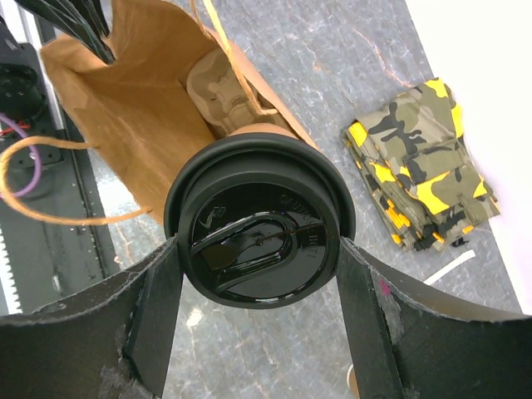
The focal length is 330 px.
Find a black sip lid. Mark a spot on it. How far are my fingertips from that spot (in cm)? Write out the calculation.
Where the fingertips would meet: pixel (260, 245), depth ≈ 14.9 cm
Black sip lid: pixel (255, 204), depth ≈ 13.1 cm
Forward = object depth - fingertip depth = 13.1 - 14.9 = -1.8 cm
Right of the fingertips ≈ -0.2 cm
Down from the fingertips ≈ -1.9 cm
Distance = √(forward² + right² + down²) = √((-1.8)² + (-0.2)² + (-1.9)²) = 2.6 cm
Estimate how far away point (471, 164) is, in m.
0.64
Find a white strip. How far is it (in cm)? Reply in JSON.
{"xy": [470, 253], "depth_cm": 64.8}
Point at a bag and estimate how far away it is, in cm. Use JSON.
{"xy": [131, 108], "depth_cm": 37.2}
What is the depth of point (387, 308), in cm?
8.4
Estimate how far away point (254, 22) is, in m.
0.62
